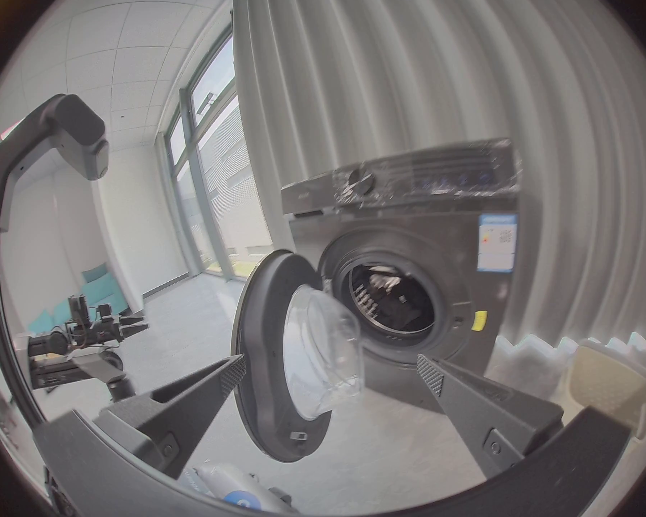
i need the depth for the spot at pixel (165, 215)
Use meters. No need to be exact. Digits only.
2.9
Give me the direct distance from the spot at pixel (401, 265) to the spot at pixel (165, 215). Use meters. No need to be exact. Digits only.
4.1
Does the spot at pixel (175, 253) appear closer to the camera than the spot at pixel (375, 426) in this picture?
nope
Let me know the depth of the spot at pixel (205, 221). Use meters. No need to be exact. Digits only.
2.2
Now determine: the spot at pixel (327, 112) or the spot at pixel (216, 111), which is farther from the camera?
spot at pixel (216, 111)
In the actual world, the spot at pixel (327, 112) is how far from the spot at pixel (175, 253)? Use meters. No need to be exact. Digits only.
3.7
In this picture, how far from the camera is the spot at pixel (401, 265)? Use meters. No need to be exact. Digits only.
0.4
